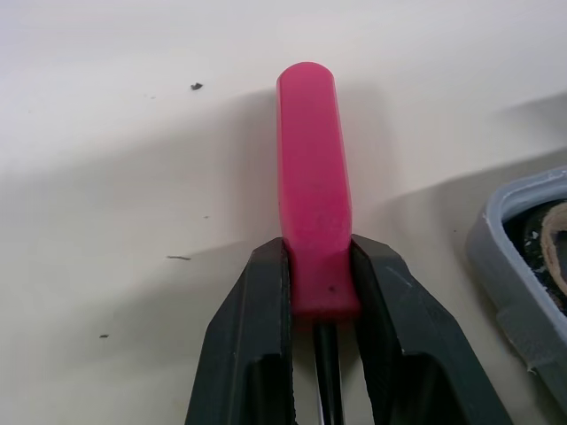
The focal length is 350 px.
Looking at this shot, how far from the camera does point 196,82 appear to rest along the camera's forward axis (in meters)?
0.151

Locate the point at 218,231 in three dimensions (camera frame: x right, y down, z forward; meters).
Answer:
(-0.022, 0.005, 0.113)

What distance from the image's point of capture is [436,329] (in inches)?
2.43

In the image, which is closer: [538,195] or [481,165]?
[538,195]

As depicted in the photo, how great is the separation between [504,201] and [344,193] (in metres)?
0.042

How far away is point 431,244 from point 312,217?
0.132 ft

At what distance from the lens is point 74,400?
8.8 centimetres

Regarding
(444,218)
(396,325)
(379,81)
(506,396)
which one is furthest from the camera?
(379,81)

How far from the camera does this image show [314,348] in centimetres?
8.7

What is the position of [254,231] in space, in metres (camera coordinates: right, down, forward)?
(-0.010, 0.005, 0.112)

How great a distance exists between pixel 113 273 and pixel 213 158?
0.170ft

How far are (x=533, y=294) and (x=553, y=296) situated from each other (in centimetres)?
1.4

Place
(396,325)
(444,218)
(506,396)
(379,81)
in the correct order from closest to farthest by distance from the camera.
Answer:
(396,325)
(506,396)
(444,218)
(379,81)

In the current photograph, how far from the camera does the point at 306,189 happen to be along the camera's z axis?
0.094 m

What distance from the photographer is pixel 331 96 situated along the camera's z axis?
11.1 centimetres

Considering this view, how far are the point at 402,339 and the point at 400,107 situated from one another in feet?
0.349

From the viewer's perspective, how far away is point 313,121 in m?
0.105

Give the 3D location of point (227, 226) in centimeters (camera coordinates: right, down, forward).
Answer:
(-2.0, 0.3, 11.4)

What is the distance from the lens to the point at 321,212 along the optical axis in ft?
0.298

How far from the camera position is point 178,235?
113 millimetres

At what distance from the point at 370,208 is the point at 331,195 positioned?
0.081 feet

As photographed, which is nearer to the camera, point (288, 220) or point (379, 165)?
point (288, 220)

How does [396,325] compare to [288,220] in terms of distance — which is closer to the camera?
[396,325]
